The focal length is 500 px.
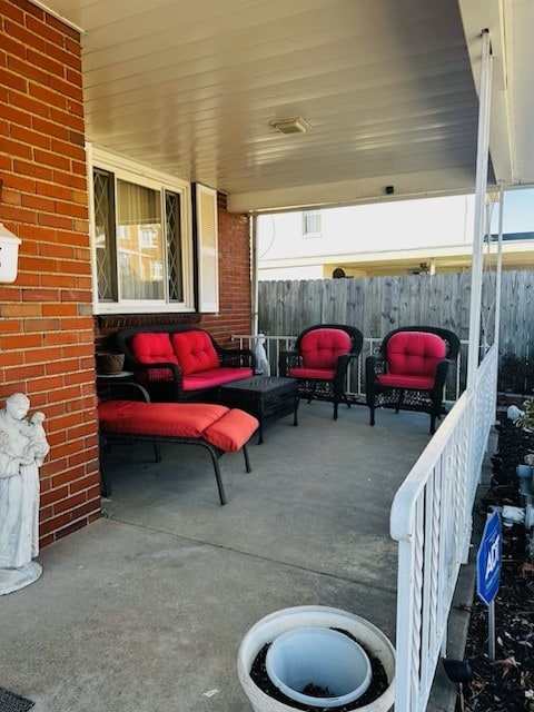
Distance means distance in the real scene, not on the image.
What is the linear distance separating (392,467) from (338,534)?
1.25 metres

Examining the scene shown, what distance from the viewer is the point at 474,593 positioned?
7.16 ft

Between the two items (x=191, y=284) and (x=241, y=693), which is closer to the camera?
(x=241, y=693)

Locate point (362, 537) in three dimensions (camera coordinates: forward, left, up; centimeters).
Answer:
(263, -50, -95)

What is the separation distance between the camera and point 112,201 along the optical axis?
193 inches

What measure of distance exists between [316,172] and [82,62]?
3.00 meters

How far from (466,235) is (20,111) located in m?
10.5

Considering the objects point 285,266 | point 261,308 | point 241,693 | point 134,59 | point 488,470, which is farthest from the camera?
point 285,266

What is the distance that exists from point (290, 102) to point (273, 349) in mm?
4308

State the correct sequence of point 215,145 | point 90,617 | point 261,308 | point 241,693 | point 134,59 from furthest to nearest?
point 261,308 > point 215,145 > point 134,59 > point 90,617 > point 241,693

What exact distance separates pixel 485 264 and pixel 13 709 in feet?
22.2

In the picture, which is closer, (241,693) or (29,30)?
(241,693)

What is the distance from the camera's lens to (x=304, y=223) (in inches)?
522

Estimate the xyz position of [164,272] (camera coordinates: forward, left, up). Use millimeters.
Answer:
(5688, 1165, 951)

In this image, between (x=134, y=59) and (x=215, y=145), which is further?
(x=215, y=145)

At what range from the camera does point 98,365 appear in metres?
4.18

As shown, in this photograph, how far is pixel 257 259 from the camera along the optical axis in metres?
7.20

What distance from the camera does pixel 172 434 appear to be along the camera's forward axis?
3.14m

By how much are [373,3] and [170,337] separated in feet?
11.8

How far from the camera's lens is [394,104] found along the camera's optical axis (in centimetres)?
362

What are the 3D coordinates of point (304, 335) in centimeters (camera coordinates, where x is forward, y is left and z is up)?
(602, -45, 25)

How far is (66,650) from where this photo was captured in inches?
69.9

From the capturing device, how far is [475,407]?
2.63 meters
